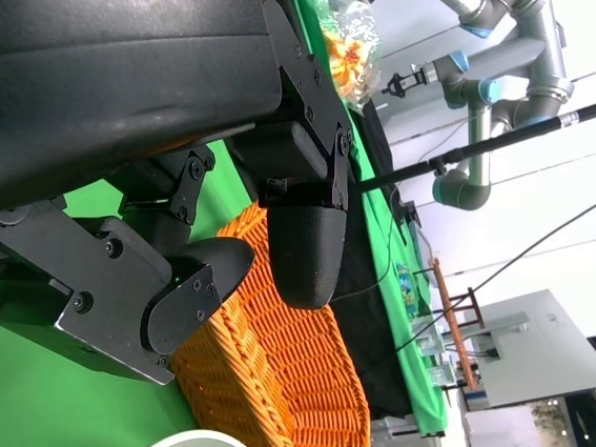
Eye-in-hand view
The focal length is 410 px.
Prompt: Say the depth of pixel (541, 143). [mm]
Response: Roughly 1764 mm.

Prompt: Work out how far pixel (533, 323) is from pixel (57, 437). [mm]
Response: Roughly 1598 mm.

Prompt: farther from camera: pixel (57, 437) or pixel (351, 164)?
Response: Pixel (351, 164).

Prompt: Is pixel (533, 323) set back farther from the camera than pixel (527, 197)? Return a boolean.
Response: False

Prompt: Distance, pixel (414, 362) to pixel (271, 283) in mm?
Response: Roughly 699 mm.

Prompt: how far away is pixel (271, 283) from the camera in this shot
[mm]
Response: Roughly 446 mm.

